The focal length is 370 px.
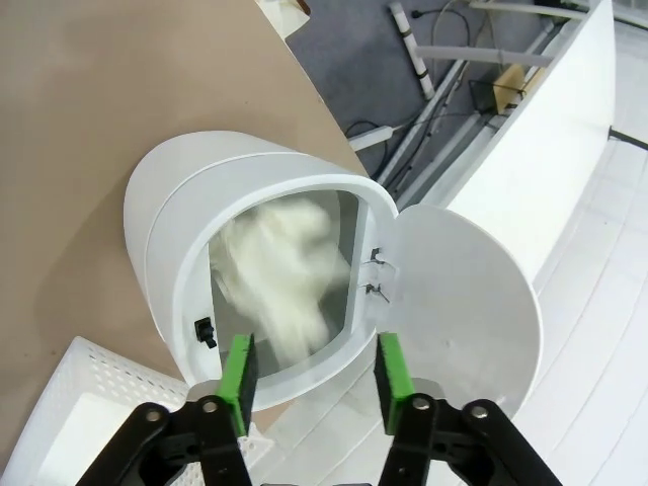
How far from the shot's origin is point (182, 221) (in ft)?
0.471

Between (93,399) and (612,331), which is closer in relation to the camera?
(93,399)

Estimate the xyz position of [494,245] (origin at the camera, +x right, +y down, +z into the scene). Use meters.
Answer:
(0.064, -0.003, 0.128)

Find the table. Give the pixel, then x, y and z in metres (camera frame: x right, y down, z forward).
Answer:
[91, 111], at (-0.148, -0.091, 0.190)

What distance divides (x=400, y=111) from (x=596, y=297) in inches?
46.86

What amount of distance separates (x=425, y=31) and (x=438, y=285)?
1.729 meters

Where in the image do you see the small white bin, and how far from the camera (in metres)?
(182,244), 0.135 metres

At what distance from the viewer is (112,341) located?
263mm

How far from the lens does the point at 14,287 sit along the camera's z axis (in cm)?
19.5

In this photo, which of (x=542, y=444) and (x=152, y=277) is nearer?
(x=152, y=277)

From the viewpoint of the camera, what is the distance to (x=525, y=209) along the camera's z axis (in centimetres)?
68.3

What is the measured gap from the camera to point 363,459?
1.197 meters

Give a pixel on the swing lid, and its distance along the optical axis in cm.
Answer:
(460,305), 15.5 cm

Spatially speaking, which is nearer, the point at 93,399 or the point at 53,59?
the point at 53,59

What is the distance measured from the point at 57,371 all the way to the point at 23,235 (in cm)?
11.7

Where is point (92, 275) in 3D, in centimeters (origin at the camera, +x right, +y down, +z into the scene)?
(-17.0, 1.6, 23.4)

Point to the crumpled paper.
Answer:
(285, 274)

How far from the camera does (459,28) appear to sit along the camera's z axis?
5.211 ft

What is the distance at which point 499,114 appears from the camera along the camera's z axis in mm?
1897

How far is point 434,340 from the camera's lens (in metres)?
0.173

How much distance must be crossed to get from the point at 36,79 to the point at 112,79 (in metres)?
0.053
